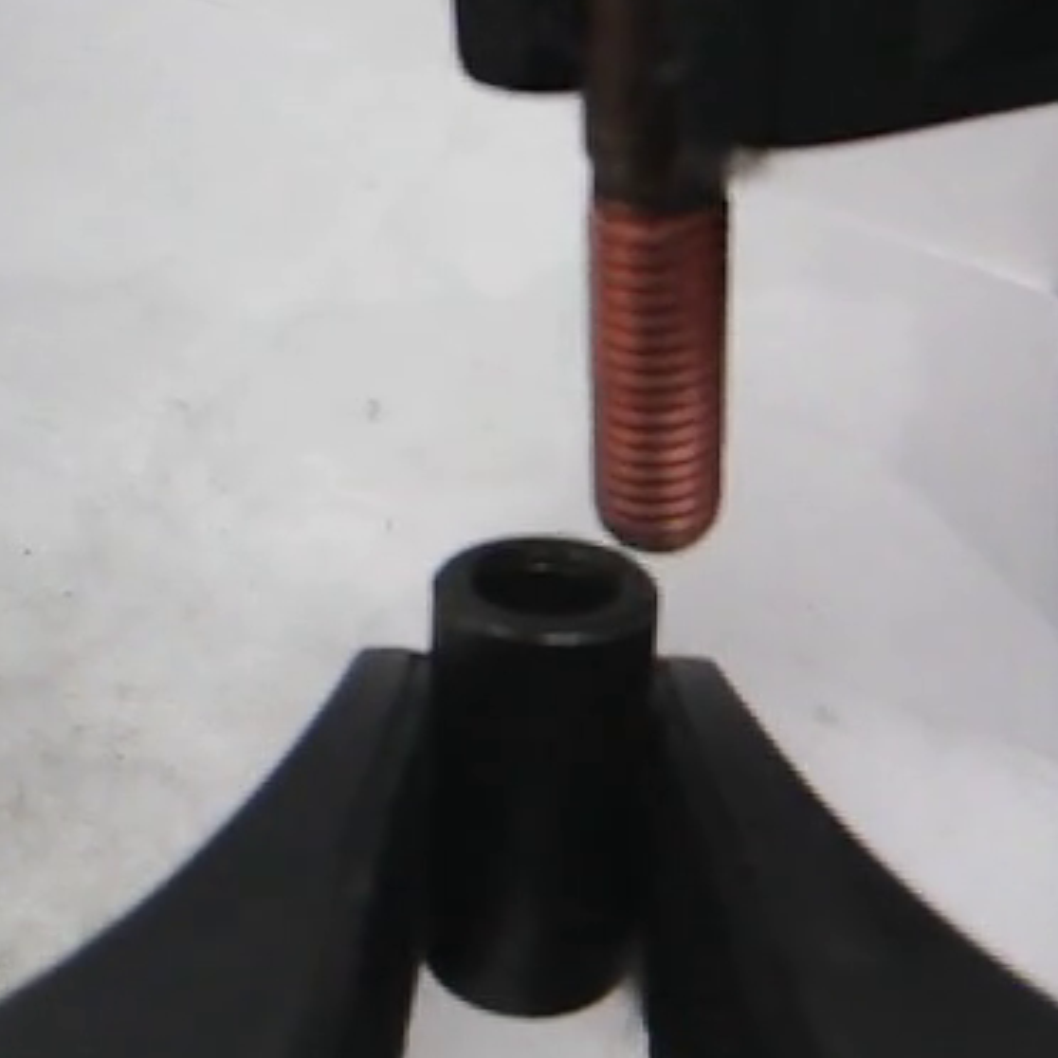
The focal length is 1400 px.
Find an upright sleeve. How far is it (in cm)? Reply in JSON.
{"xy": [541, 647], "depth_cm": 10.1}
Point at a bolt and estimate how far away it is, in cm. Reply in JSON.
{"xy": [655, 371], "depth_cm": 9.7}
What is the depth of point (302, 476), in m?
0.451
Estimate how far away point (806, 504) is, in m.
0.502
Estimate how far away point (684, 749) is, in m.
0.098
